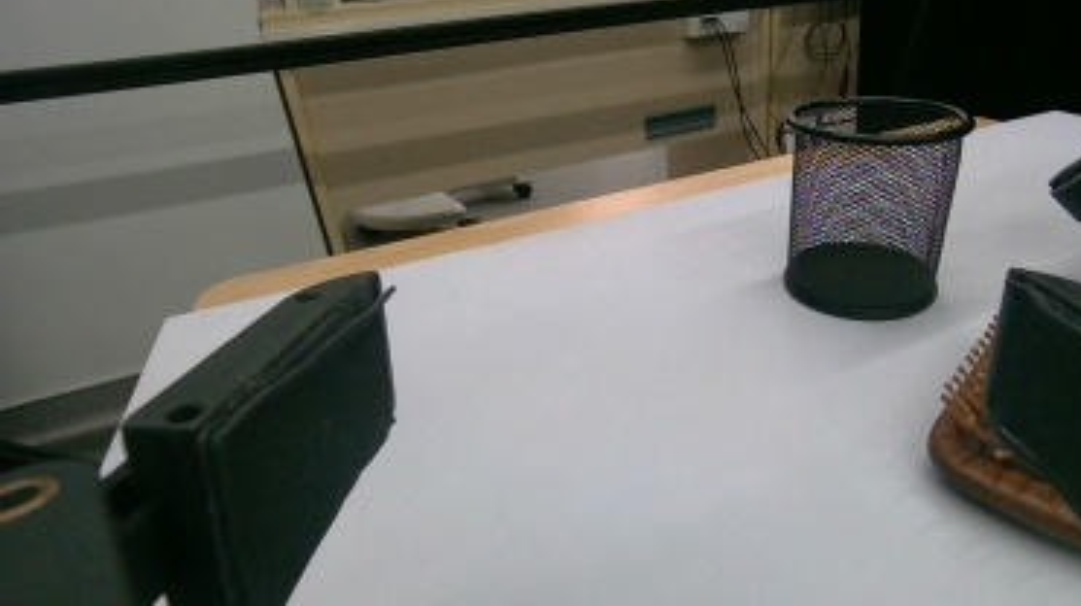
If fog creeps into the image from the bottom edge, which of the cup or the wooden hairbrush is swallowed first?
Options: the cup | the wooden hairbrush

the wooden hairbrush

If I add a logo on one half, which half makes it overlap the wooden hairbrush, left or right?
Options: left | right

right

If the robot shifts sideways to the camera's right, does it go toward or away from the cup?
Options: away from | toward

toward

